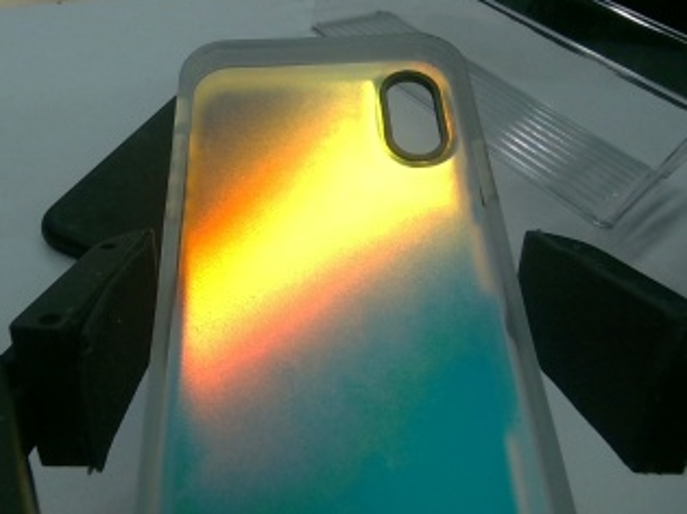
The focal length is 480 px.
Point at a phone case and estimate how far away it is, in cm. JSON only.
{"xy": [347, 399], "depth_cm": 7.7}
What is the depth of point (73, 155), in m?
0.223
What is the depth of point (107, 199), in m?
0.195
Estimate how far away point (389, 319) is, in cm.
8.2
